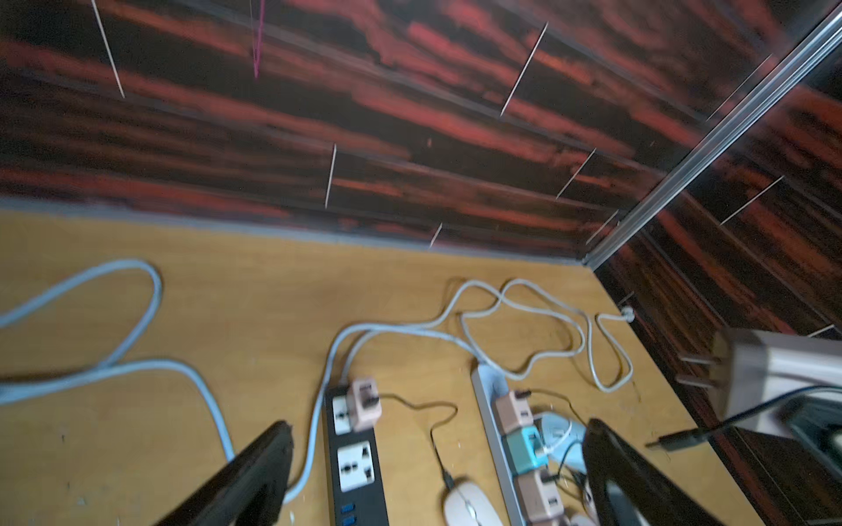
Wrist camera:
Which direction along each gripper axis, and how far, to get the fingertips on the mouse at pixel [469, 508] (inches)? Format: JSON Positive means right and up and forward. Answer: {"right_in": 1.7, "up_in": -11.4, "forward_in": 4.7}
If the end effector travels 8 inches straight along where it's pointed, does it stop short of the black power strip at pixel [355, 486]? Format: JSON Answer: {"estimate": false}
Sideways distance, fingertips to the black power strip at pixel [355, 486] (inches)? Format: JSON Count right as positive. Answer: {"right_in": -3.0}
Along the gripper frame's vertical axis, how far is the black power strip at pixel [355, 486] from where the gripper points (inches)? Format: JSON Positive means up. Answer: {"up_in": -8.9}
